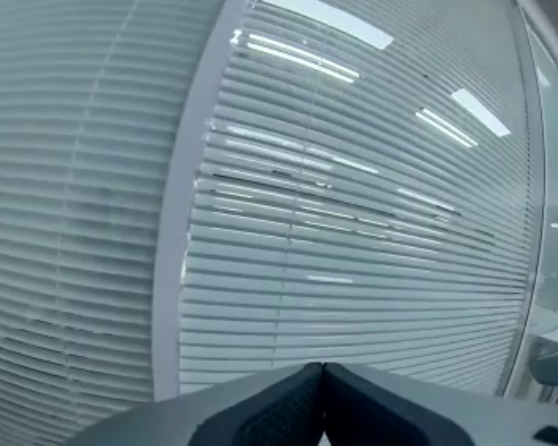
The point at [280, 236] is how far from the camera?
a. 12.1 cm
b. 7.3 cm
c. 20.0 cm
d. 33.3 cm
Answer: d
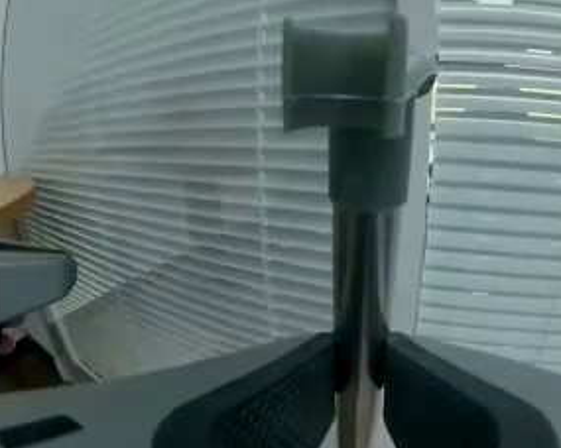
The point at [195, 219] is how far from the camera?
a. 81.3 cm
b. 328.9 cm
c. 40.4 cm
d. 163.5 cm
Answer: c
